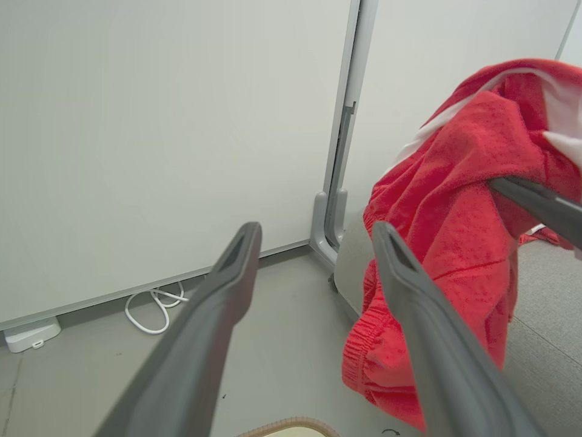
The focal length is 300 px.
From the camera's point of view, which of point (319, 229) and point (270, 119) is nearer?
point (270, 119)

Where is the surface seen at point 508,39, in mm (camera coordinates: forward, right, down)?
(880, 732, -609)

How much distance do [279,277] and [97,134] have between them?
565 millimetres

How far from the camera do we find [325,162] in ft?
2.679

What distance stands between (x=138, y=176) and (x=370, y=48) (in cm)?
60.5

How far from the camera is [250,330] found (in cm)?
73.1

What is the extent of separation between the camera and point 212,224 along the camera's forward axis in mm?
745

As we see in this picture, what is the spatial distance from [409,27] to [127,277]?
3.013ft

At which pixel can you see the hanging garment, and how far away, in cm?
(473, 194), 14.2 cm

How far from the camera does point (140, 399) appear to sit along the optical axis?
0.183 feet

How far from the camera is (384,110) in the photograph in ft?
2.671

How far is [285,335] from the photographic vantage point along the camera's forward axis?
723 millimetres

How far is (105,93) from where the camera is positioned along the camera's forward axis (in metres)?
0.522

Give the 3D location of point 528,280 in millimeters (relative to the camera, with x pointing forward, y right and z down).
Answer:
(385, 341, 90)

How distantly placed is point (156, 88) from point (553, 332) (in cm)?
71.7

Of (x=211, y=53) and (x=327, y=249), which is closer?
(x=211, y=53)

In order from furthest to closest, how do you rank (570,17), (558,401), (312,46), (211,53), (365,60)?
(570,17) > (365,60) > (312,46) > (211,53) > (558,401)

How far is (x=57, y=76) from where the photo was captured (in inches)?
18.97
